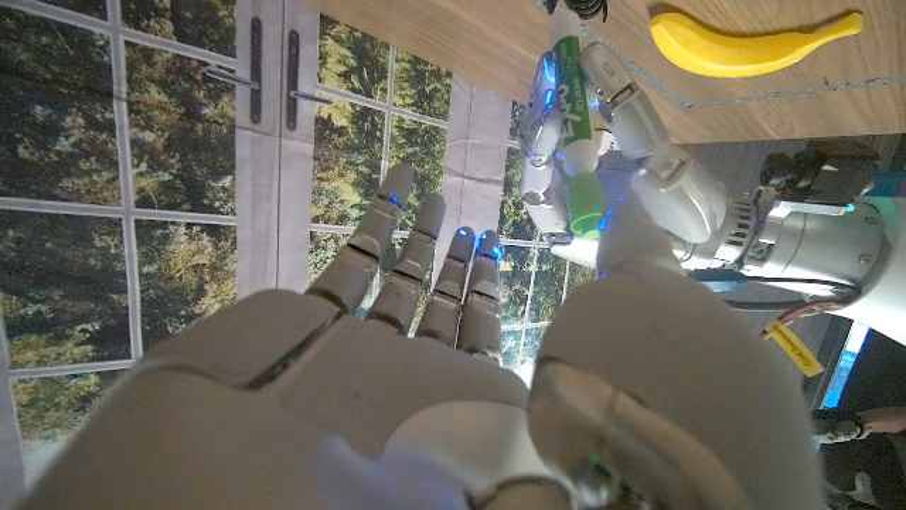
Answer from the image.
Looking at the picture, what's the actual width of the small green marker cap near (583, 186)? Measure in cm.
1.6 cm
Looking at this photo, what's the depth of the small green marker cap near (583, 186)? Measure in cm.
15.8 cm
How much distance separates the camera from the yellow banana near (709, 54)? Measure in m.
0.343 m
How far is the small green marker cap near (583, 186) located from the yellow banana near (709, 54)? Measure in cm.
32.9 cm
